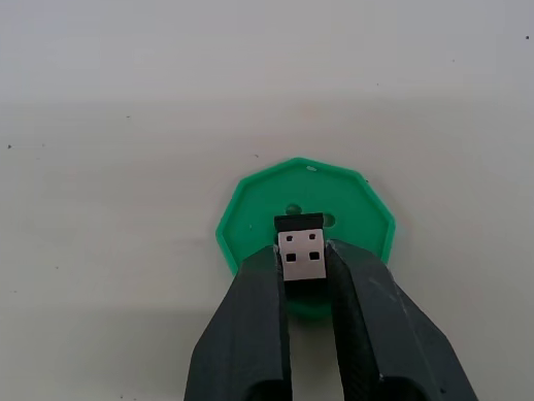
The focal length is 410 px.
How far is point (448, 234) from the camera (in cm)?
11.7
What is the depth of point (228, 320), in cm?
7.0
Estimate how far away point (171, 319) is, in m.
0.107
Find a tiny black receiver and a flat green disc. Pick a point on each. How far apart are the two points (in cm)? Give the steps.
Tiny black receiver: at (302, 249), depth ~ 10.1 cm
Flat green disc: at (243, 227), depth ~ 11.5 cm
Offset across the image ~ 1.6 cm
Depth offset = 11.5 - 10.1 = 1.4 cm
Straight-line distance = sqrt(offset across the image**2 + depth offset**2) = sqrt(1.6**2 + 1.4**2) = 2.1 cm
